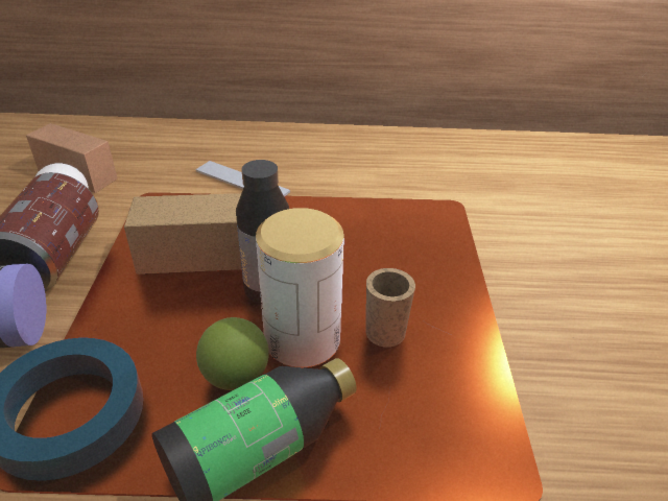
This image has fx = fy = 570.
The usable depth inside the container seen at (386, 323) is 2.1 in.
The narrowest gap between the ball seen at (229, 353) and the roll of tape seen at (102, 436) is 1.8 in.
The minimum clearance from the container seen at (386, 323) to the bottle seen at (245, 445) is 2.3 in.
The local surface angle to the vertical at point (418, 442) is 90 degrees.
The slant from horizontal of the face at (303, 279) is 90 degrees.
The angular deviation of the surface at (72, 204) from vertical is 37 degrees.
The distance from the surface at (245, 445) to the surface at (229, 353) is 3.1 in.
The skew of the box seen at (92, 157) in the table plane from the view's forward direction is 63 degrees.
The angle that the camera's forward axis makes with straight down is 51 degrees.
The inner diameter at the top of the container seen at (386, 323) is 1.2 in.
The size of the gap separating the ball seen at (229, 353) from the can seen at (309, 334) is 0.2 in.
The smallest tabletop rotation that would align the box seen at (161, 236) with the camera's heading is 84 degrees.
